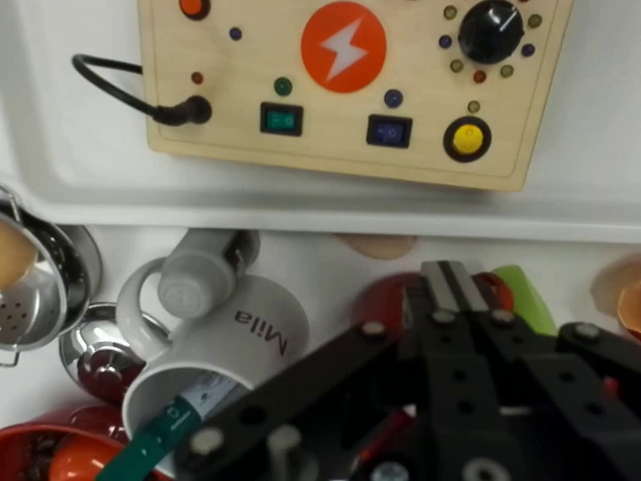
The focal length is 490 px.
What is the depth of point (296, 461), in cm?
8.5
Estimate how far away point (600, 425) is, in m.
0.085
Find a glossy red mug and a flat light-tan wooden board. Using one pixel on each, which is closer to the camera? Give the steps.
Glossy red mug: at (384, 298), depth ≈ 28.7 cm
Flat light-tan wooden board: at (340, 111), depth ≈ 23.6 cm
Depths: 23.6 < 28.7
Closer: flat light-tan wooden board
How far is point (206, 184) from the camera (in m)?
0.285
